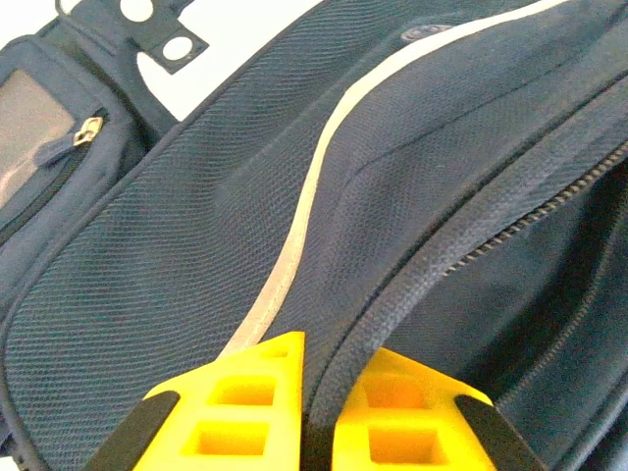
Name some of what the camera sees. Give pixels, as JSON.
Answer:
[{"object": "zip", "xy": [510, 231]}]

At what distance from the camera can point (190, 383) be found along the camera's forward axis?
0.221ft

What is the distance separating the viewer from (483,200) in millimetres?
59

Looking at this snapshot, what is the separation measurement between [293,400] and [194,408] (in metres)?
0.016

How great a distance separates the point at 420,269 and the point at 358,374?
0.019m

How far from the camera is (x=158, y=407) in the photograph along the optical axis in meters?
0.060

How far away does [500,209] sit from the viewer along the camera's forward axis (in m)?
0.059

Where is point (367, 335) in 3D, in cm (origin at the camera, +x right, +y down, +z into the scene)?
(0.9, 1.6, 6.0)

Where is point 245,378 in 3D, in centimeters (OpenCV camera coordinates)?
(-1.2, 2.7, 7.1)

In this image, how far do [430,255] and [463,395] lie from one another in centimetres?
2.5

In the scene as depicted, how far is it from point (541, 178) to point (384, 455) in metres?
0.049

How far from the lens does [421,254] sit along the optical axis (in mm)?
61

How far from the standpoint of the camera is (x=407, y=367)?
7.3cm

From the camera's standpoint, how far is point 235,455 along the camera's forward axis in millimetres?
60

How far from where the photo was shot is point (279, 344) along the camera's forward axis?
0.271ft
